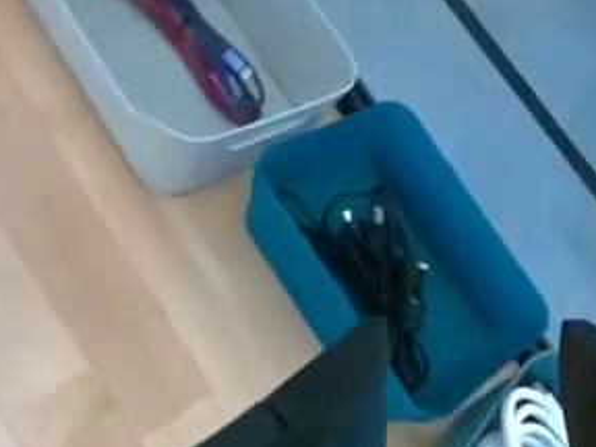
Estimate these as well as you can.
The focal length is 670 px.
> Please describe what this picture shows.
The picture shows a robot gripper's dark fingers above a light wooden surface with open plastic bins containing bundled cables, including a white bin with a red and dark cable and a teal bin with black cables.
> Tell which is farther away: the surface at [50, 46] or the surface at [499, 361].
The surface at [50, 46]
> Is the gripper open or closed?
The gripper is open.
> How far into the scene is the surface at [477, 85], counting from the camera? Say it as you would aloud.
Six feet
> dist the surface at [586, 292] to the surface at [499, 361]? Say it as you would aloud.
Four feet
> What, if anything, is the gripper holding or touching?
The gripper does not appear to be holding anything.
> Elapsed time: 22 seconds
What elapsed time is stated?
The stated elapsed time is 22 seconds.
